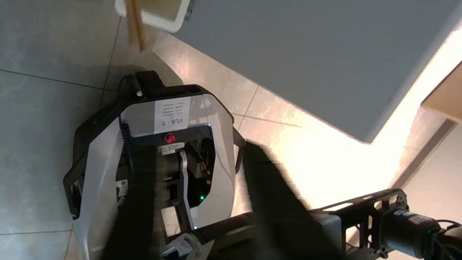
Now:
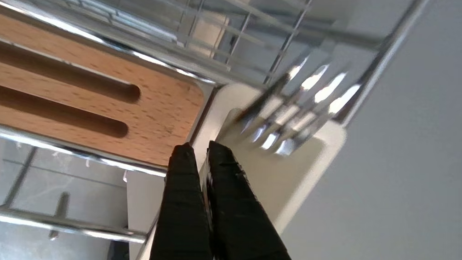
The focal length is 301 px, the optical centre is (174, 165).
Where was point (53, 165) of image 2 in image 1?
[5, 64]
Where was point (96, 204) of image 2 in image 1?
[54, 105]
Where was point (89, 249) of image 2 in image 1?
[54, 154]
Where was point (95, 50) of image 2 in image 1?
out of view
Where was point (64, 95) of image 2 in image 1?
out of view
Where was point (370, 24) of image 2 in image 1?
out of view
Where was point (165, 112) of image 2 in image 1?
out of view
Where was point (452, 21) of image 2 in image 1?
out of view
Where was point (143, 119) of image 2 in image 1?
out of view
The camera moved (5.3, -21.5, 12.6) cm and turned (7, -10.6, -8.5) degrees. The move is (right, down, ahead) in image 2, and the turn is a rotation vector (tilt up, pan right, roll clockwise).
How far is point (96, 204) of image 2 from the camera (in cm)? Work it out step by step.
Same point in image 1: (54, 105)
Lens distortion: small
Without the rotation = (54, 105) rotated by (-7, 10.6, 8.5) degrees = (123, 133)
Parallax in y = 133 - 204 = -71 px
Pixels from centre = 133 - 165 = -32 px
Depth = (focal length * move down - pixels from centre * move ahead) / parallax = (301 * (-21.5) - (-32) * 12.6) / (-71) = (-6471.5 - (-403.2)) / (-71) = -6068.3 / (-71) = 85.5 cm
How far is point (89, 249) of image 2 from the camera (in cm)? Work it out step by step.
Same point in image 1: (54, 154)
Lens distortion: small
Without the rotation = (54, 154) rotated by (-7, 10.6, 8.5) degrees = (115, 178)
Parallax in y = 178 - 249 = -71 px
Pixels from centre = 178 - 165 = 13 px
Depth = (focal length * move down - pixels from centre * move ahead) / parallax = (301 * (-21.5) - 13 * 12.6) / (-71) = (-6471.5 - 163.8) / (-71) = -6635.3 / (-71) = 93.5 cm
